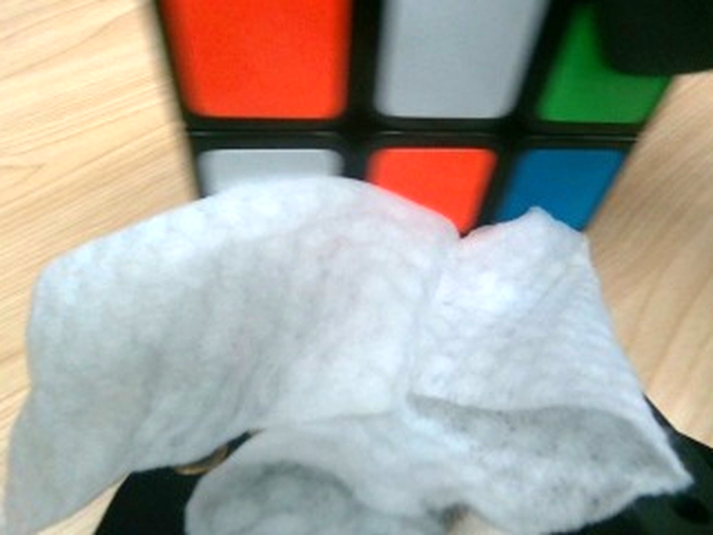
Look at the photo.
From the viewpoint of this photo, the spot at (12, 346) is 13.1cm away.
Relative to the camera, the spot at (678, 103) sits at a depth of 19.1cm.
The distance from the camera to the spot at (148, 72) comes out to 19.1cm.
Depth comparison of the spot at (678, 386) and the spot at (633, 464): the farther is the spot at (678, 386).
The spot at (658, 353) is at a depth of 13.2cm.
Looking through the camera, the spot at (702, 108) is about 19.1cm away.
